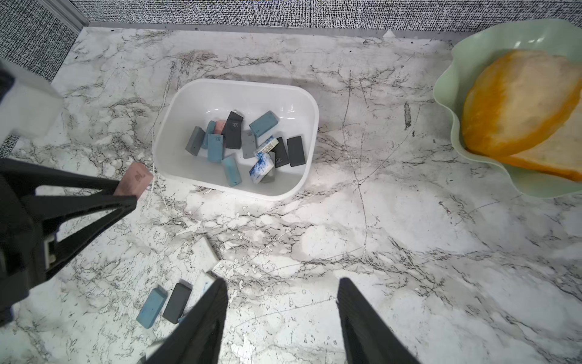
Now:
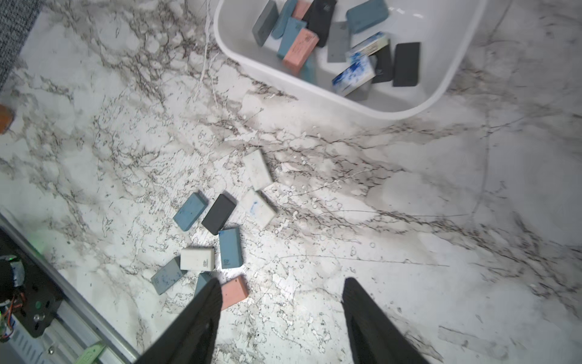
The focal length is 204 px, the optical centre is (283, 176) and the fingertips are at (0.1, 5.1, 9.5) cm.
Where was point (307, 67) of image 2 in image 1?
[230, 166]
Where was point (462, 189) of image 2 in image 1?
[353, 229]
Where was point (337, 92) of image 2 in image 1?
[253, 180]
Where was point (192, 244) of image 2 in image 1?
[156, 339]
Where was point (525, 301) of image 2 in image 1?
[416, 303]
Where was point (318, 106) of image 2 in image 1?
[243, 193]
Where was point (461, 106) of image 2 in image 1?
[338, 171]
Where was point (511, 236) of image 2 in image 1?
[393, 255]
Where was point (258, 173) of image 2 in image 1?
[205, 256]
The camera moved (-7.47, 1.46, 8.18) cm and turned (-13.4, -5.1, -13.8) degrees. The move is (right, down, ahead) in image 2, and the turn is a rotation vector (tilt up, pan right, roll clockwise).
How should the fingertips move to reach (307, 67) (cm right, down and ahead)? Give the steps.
Same point in image 1: (230, 166)
Lens distortion: small
Corrected for the turn = (230, 166) rotated by (13.4, 5.1, 13.8) degrees = (257, 107)
Parallax in x = 257 - 307 = -50 px
Pixels from centre = 257 - 283 = -26 px
Depth = (focal length * move right - pixels from centre * move ahead) / parallax = (204 * (-7.47) - (-26) * 8.18) / (-50) = (-1523.88 - (-212.68)) / (-50) = -1311.2 / (-50) = 26.2 cm
Right of the camera: about 3.1 cm
Down from the camera: about -13.0 cm
Offset = (right, down, depth) - fingertips = (3.1, -13.0, 26.2) - (0.1, 5.1, 9.5) = (3.0, -18.1, 16.7) cm
Would the fingertips close on that exact spot? no
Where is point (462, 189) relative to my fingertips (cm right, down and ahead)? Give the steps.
Same point in image 1: (353, 229)
Lens distortion: small
Corrected for the turn = (353, 229) rotated by (13.4, 5.1, 13.8) degrees = (361, 198)
Parallax in x = 361 - 462 = -101 px
Pixels from centre = 361 - 283 = 78 px
Depth = (focal length * move right - pixels from centre * move ahead) / parallax = (204 * (-7.47) - 78 * 8.18) / (-101) = (-1523.88 - 638.04) / (-101) = -2161.92 / (-101) = 21.4 cm
Right of the camera = (x - centre x) * depth / focal length = (462 - 283) * 21.4 / 204 = 18.8 cm
Down from the camera = (y - centre y) * depth / focal length = (189 - 176) * 21.4 / 204 = 1.4 cm
Offset = (right, down, depth) - fingertips = (18.8, 1.4, 21.4) - (0.1, 5.1, 9.5) = (18.7, -3.7, 11.9) cm
Would the fingertips close on that exact spot? no
